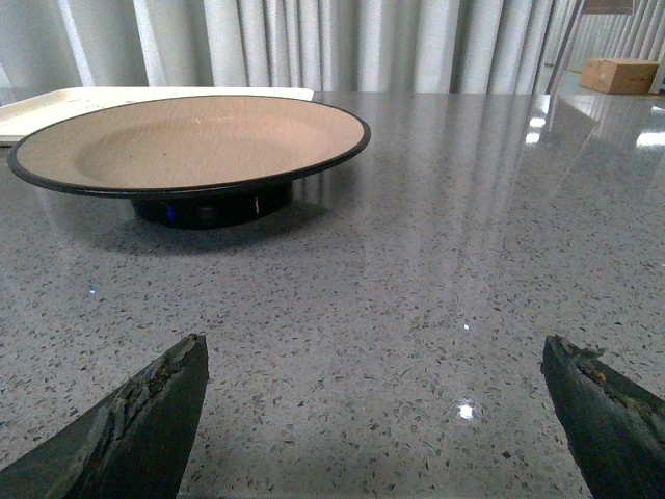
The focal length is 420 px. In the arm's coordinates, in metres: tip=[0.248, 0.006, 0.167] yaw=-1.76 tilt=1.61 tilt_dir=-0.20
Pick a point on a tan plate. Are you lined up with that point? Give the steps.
Tan plate: at (209, 145)
Spot straight below the gripper: (364, 466)
Offset right in the picture ≈ -0.107 m
Offset up in the picture ≈ 0.257 m
Picture right, in the arm's axes = (cos(yaw), sin(yaw)) = (cos(-1.76), sin(-1.76)) = (-0.188, -0.982)
Picture up, in the arm's axes = (-sin(yaw), cos(yaw)) = (0.982, -0.188)
Move = offset right × picture right + offset up × picture up = -0.107 × (-0.188, -0.982) + 0.257 × (0.982, -0.188) = (0.272, 0.057) m
Target = tip + move = (0.248, 0.006) + (0.272, 0.057) = (0.520, 0.063) m
Length of the move = √(0.272² + 0.057²) = 0.278 m
Lined up (within 0.02 m)? 0.278 ≥ 0.02, so no
